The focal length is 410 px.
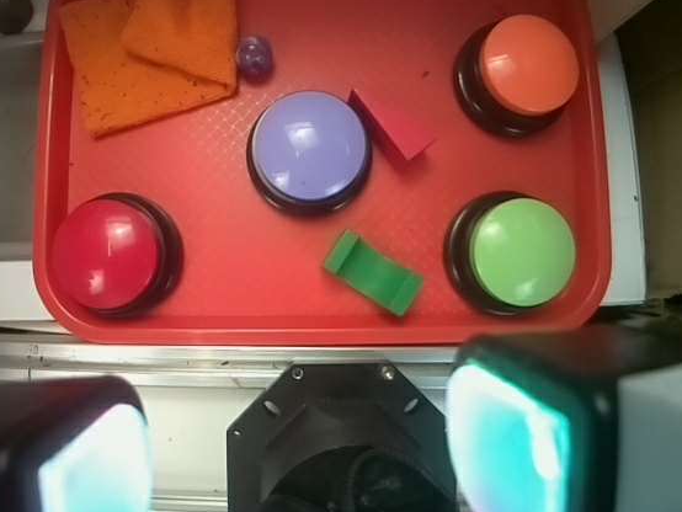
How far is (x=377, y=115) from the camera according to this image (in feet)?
0.890

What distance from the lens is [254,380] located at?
280mm

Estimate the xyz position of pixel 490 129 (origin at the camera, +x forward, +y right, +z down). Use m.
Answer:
(0.305, 0.111, -0.093)

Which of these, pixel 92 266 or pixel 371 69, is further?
pixel 371 69

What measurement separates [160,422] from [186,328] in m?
0.071

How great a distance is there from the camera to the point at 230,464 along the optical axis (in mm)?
259

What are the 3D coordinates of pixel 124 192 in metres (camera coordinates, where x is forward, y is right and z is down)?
(0.271, -0.151, -0.045)

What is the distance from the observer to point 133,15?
266 millimetres

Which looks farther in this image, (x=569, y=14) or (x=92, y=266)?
(x=569, y=14)

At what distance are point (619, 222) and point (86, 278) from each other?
1.275ft

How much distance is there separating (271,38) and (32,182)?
210mm

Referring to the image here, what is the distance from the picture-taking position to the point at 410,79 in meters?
0.304

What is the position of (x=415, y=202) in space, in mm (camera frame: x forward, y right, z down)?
(299, 54, -39)

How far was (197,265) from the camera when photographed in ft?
0.921

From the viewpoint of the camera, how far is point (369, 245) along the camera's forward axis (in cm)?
27.9

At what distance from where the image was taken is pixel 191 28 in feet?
0.906

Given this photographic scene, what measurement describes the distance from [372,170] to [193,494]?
0.264 m

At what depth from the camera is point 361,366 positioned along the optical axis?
0.275m

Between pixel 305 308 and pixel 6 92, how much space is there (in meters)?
0.288

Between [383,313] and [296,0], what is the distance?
0.797ft
